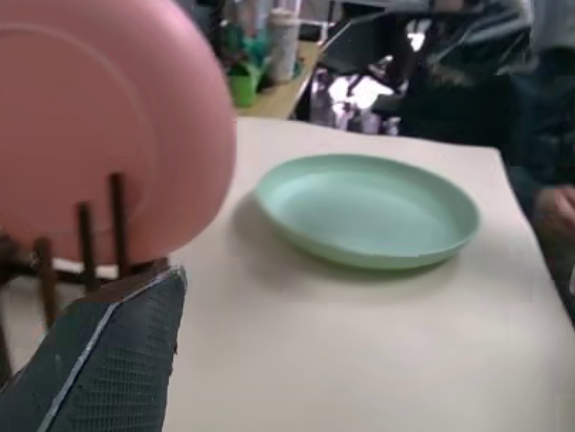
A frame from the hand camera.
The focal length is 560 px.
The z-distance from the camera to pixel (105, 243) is 34.2 cm.
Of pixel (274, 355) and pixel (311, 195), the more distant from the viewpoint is pixel (311, 195).
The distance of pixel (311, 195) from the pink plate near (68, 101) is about 26.0 cm.
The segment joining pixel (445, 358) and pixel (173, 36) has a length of 23.9 cm.
